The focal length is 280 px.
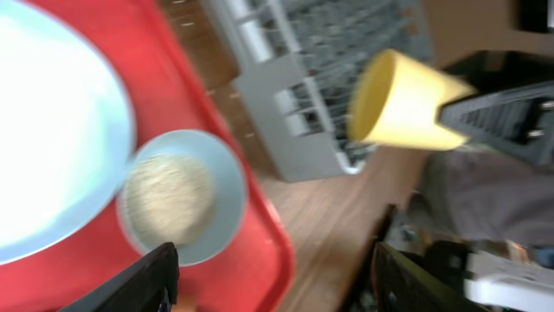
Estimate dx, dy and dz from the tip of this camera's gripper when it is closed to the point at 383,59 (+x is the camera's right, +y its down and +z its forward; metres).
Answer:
(0.085, -0.111, 0.127)

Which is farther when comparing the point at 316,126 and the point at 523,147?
the point at 316,126

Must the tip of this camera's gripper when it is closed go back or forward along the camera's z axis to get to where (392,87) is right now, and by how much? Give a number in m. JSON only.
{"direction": "forward", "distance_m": 0.107}

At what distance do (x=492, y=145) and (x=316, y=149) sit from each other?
0.578ft

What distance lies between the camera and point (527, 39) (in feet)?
2.068

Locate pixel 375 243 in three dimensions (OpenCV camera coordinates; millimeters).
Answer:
(197, 173, 564)

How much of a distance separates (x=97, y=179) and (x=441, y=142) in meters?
0.282

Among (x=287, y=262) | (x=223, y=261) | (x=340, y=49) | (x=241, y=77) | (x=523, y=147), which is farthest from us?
(x=340, y=49)

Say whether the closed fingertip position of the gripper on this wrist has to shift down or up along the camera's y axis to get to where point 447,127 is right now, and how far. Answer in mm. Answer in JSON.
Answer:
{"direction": "up", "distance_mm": 55}

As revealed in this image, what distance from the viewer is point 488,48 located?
676mm

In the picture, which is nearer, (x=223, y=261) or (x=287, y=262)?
(x=223, y=261)

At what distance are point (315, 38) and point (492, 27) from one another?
49.4 centimetres

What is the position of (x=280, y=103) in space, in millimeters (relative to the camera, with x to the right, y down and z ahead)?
(3, -64, 335)

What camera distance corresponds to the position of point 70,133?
226 mm

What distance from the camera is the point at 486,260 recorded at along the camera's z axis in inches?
16.15

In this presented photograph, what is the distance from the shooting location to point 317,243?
1.439 ft

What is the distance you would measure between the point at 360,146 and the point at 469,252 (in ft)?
0.812

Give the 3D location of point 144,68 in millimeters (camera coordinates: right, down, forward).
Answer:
(-132, -88, 279)

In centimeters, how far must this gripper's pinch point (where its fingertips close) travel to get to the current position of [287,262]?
30.0

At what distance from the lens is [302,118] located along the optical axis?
334mm

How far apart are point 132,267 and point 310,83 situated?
261mm

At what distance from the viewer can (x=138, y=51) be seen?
27.5 cm

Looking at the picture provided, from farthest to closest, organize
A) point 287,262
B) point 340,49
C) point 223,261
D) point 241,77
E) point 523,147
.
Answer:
point 340,49 > point 287,262 > point 241,77 > point 223,261 > point 523,147

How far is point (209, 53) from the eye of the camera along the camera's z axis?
1.106ft

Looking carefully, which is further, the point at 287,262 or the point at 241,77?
the point at 287,262

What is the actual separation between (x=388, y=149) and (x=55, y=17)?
616 millimetres

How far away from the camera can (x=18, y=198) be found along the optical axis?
0.661 ft
